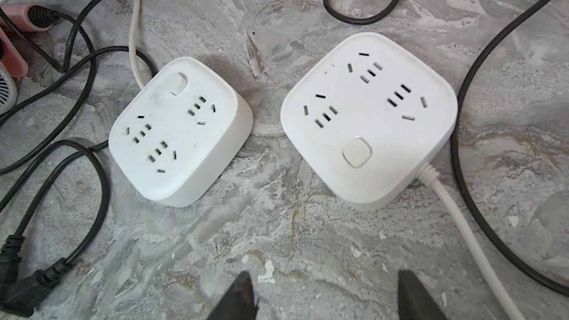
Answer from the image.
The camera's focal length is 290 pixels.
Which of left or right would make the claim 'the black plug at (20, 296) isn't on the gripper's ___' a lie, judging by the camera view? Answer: left
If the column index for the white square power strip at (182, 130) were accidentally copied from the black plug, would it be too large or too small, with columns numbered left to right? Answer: too small
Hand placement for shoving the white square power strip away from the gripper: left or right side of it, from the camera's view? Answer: right
